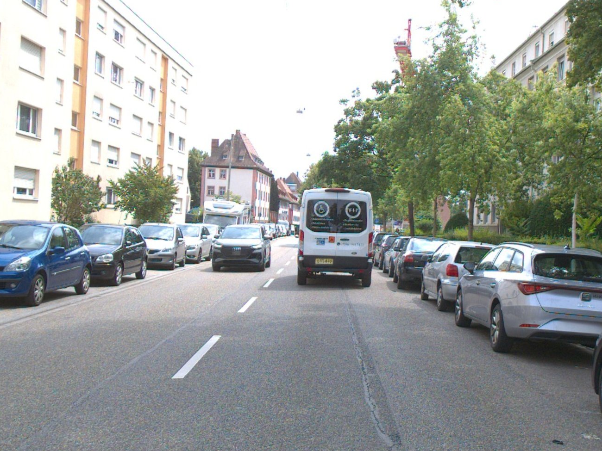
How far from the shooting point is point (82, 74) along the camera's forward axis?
4819cm

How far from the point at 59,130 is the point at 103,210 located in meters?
5.19

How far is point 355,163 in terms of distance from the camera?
201 ft

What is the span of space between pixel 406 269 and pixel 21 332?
11.0m

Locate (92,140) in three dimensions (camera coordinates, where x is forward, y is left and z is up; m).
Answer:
(49.41, 13.48, 5.23)

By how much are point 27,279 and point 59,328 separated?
8.68ft

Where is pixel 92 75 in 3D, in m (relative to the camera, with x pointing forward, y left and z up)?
(48.89, 13.36, 9.17)

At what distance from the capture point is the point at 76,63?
154ft

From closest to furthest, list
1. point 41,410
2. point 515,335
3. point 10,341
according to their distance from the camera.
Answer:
1. point 41,410
2. point 515,335
3. point 10,341

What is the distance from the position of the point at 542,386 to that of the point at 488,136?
26660 millimetres

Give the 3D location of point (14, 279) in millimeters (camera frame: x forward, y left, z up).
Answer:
(13444, 5017, -899)

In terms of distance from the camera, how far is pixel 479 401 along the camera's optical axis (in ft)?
22.2

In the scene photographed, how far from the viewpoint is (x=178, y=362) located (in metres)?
8.52

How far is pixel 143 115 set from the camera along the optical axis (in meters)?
59.9

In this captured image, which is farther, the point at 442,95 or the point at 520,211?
the point at 520,211

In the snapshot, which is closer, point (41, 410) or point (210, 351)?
point (41, 410)

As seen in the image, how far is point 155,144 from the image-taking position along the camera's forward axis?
63596mm

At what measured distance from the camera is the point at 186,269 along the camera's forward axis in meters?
28.1

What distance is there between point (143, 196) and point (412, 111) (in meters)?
20.7

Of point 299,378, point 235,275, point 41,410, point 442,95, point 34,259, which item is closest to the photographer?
point 41,410

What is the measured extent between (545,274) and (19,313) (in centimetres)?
889

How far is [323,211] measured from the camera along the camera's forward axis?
1884cm
